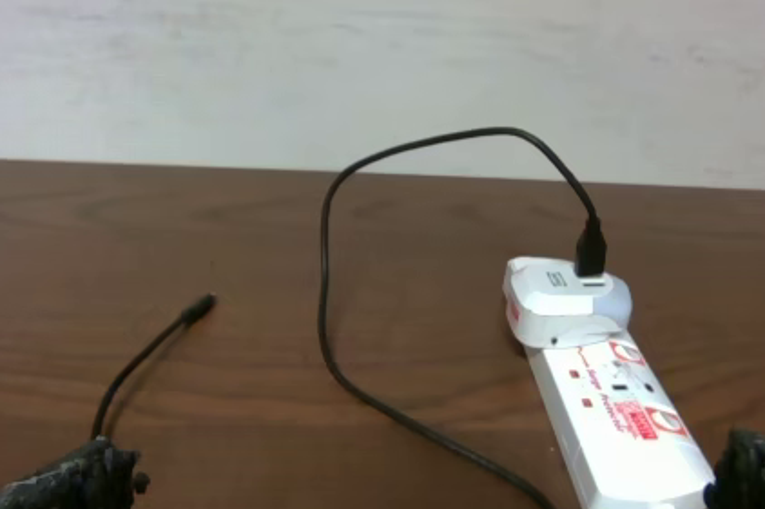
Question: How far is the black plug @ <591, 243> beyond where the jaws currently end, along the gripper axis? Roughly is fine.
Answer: 25 centimeters

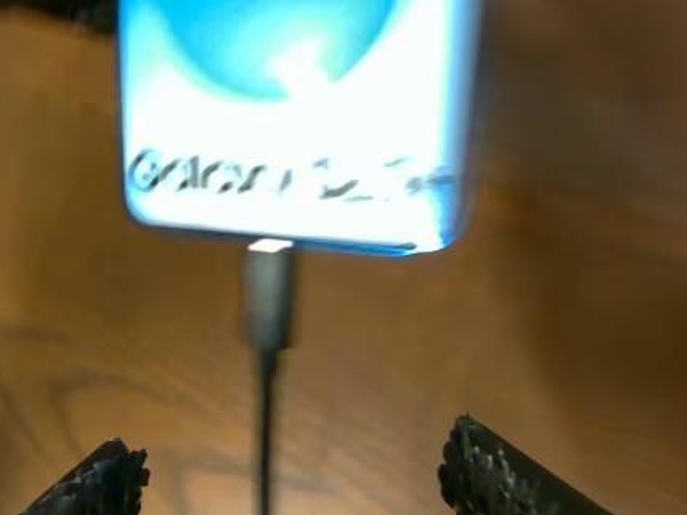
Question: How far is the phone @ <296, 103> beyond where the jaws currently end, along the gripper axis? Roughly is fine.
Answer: 4 centimeters

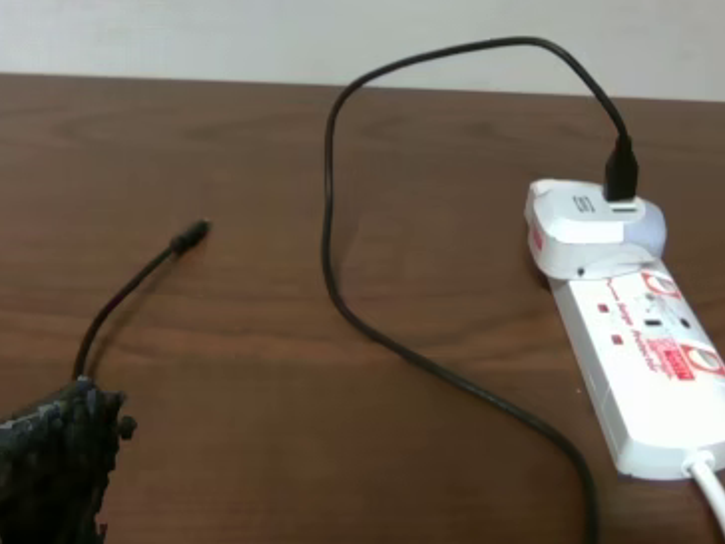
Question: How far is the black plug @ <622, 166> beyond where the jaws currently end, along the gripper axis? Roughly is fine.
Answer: 25 centimeters

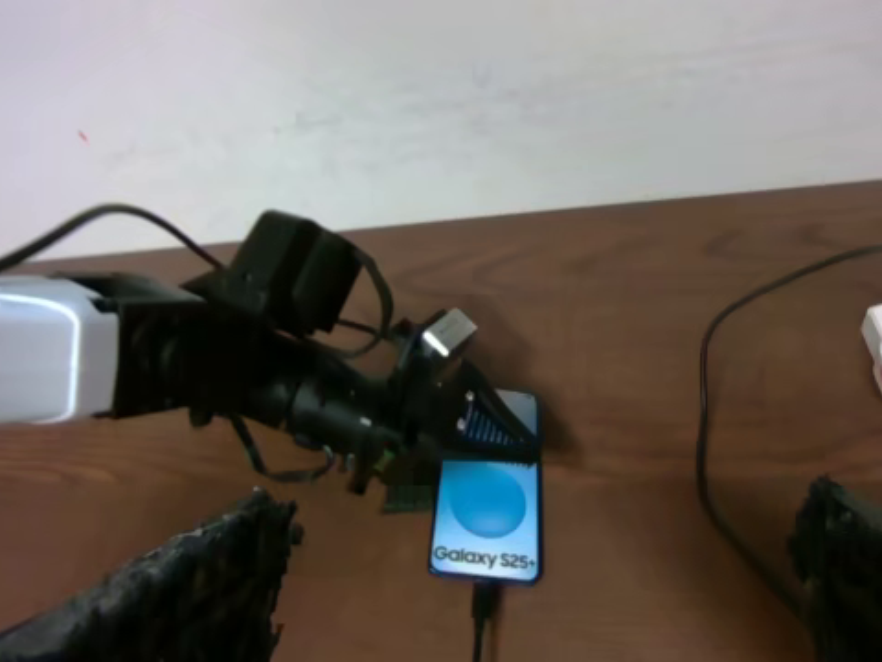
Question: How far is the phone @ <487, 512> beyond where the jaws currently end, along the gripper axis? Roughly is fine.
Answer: 25 centimeters

